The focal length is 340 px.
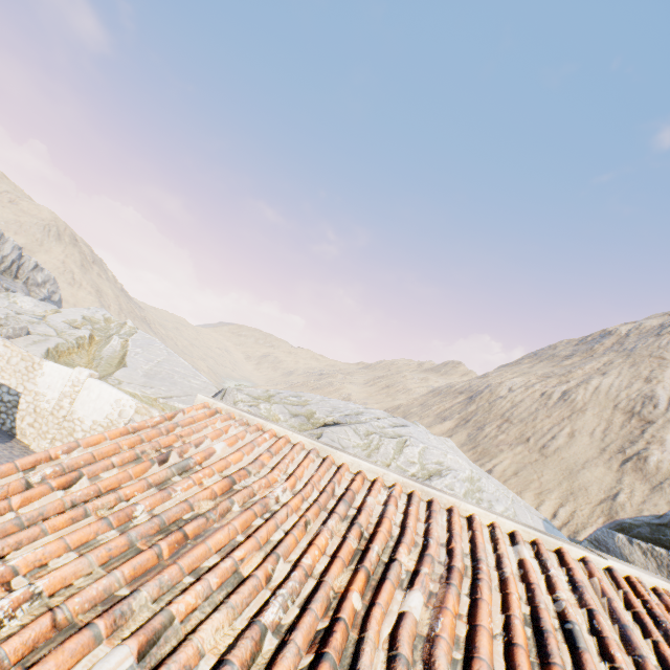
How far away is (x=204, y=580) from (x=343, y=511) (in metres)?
1.23

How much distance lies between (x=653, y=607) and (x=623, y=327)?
3229 inches

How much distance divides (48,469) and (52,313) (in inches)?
1185

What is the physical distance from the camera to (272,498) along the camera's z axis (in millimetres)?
2625

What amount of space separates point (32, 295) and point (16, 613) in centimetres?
4638

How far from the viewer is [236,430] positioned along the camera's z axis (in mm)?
3699

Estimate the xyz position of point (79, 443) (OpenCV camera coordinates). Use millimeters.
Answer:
(-2041, 864, 2672)

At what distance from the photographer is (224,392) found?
1469 cm

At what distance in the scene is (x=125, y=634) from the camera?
58.3 inches

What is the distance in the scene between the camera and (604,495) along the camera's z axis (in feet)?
87.8

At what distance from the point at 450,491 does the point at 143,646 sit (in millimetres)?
12050

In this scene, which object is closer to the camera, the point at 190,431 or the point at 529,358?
the point at 190,431

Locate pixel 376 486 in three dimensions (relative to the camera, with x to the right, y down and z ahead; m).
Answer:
(0.40, 1.47, 3.25)

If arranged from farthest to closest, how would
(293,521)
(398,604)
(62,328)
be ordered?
1. (62,328)
2. (293,521)
3. (398,604)

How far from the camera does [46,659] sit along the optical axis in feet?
4.21

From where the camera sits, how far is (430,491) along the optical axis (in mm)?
3324

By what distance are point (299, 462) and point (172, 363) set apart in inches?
741

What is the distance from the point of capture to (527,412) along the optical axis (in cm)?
4325

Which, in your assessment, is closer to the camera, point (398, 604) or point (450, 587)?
point (398, 604)

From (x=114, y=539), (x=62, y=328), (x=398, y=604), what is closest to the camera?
(x=114, y=539)

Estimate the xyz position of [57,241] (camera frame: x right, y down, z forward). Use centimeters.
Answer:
(-6015, -2028, 7250)

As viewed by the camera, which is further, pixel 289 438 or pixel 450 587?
pixel 289 438

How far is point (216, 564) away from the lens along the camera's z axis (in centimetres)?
191
